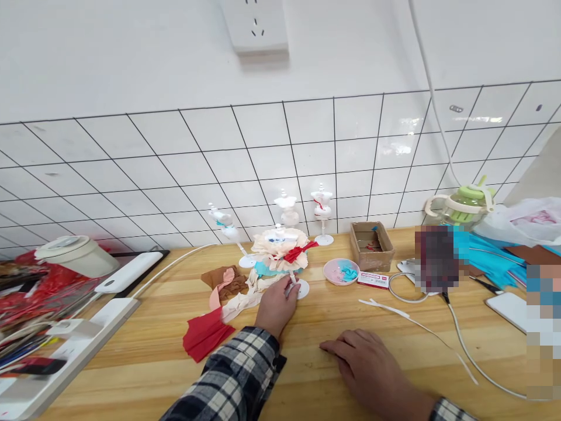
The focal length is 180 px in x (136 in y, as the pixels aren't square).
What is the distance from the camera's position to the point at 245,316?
411mm

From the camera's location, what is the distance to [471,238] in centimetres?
38.6

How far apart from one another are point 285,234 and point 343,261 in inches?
10.02

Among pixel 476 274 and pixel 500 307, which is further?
pixel 476 274

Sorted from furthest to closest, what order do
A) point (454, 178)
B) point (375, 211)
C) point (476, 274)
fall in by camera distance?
point (375, 211) → point (454, 178) → point (476, 274)

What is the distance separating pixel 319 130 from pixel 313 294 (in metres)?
0.495

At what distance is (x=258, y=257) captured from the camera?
0.310 m

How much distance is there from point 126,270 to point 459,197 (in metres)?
0.930

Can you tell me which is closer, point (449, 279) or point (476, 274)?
point (449, 279)

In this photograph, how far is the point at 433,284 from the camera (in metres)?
0.335

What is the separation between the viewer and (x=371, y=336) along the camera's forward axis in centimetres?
28.0

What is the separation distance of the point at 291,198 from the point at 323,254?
9.89 inches

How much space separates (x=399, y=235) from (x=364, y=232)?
18.1 cm

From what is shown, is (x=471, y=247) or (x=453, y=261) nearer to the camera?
(x=453, y=261)

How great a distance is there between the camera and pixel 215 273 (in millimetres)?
513

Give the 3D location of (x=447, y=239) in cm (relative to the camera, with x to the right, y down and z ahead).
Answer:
(35.4, 8.2, 32.4)

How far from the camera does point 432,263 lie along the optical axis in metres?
0.335

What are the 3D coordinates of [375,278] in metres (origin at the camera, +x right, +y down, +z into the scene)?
(0.230, 0.219, 0.399)

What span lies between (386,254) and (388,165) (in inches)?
11.69

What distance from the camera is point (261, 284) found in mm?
468

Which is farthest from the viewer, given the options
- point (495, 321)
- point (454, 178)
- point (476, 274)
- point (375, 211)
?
point (375, 211)

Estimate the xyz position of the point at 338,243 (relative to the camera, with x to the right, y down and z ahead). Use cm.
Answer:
(19.6, 14.6, 58.0)

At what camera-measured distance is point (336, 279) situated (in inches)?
17.09
